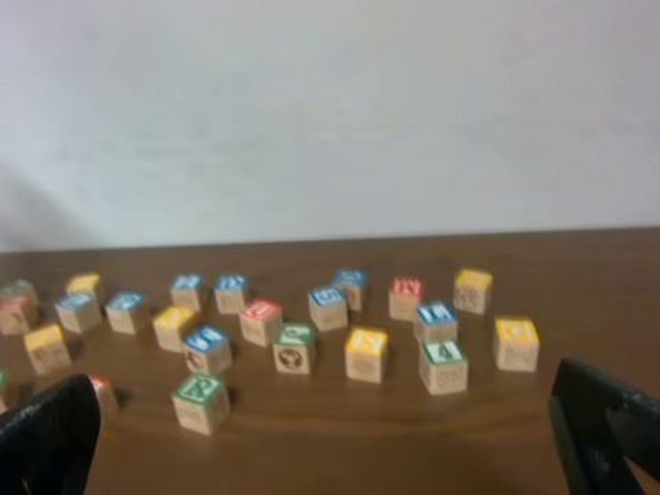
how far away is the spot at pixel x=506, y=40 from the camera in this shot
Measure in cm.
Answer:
52.3 cm
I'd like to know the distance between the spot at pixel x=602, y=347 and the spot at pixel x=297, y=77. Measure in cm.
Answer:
43.7 cm
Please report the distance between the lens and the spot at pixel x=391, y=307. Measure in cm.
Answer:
45.4 cm
